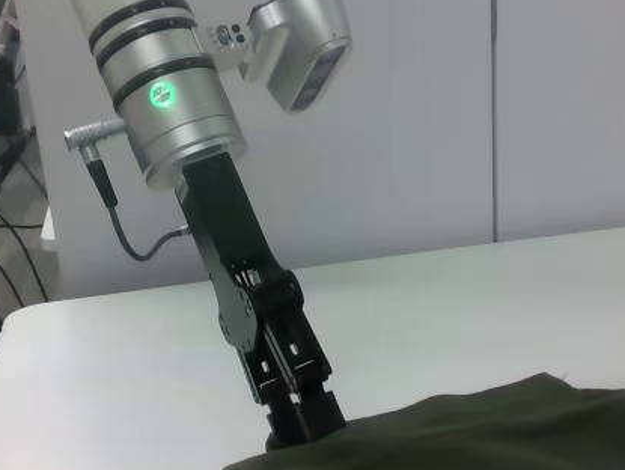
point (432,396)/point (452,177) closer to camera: point (432,396)
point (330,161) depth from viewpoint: 32 inches
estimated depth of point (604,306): 26 inches
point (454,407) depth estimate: 21 inches
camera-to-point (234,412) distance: 22 inches
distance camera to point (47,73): 30 inches
